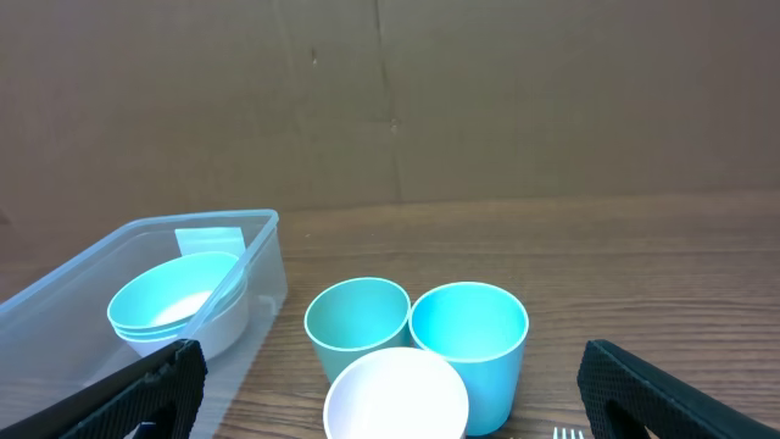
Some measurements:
1. If you convert top-origin pixel y to y-up coordinates using y' = height - y, which has the smaller y', the teal cup at (469,316) or the white cup at (396,395)?
(A) the white cup (B) the teal cup
(A) the white cup
2. If a marble started at the container at (63,349) and rolled straight toward the right edge of the photo, would it cross the photo's centre line?
(A) yes (B) no
(A) yes
